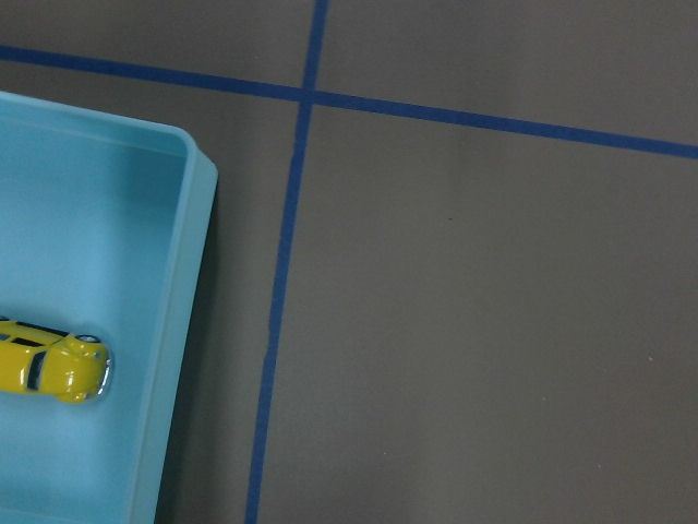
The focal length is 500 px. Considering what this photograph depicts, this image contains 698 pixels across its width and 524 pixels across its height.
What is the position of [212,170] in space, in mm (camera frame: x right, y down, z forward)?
(-100, -65, 367)

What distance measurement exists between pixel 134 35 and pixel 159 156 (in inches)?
3.72

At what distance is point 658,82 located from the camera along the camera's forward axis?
1.287 feet

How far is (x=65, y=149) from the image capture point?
1.278 feet

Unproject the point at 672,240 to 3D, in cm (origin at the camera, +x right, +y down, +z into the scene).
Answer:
(25.9, -1.6, 40.3)

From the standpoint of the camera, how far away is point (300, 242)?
15.76 inches

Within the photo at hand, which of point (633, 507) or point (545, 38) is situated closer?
point (545, 38)

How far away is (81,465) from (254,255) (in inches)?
8.72

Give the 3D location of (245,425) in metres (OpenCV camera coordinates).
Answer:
(-0.084, 0.135, 0.411)

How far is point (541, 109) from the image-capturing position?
15.48 inches

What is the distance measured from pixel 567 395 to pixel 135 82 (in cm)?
42.5

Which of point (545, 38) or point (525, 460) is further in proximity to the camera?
point (525, 460)

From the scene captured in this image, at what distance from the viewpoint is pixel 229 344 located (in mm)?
406

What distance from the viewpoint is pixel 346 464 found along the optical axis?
0.415 metres

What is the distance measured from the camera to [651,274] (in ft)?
1.328

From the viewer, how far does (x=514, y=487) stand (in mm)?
418

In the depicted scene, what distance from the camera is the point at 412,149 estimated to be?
0.395 meters

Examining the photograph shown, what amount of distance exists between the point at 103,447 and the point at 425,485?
26.5cm

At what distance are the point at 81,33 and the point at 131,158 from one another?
0.339 feet

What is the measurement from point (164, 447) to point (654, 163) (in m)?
0.438
